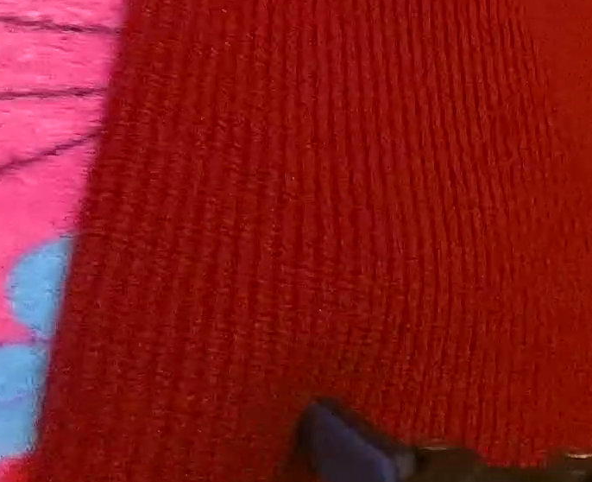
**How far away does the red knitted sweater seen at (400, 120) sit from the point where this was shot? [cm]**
18.3

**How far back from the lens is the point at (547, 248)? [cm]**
19.0

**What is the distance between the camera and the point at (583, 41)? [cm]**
23.8

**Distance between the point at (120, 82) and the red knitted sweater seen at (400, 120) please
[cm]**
8.0

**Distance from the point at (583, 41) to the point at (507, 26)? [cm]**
4.7

